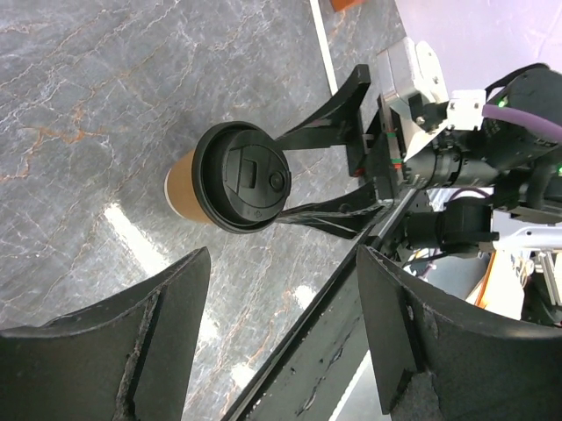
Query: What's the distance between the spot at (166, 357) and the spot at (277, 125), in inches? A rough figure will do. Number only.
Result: 14
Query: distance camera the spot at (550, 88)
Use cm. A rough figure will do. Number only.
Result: 23
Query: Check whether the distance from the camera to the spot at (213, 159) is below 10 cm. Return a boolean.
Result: false
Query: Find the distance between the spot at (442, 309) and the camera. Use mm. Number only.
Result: 80
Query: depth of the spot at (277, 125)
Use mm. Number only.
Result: 425
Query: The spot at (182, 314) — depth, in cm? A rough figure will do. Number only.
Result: 11
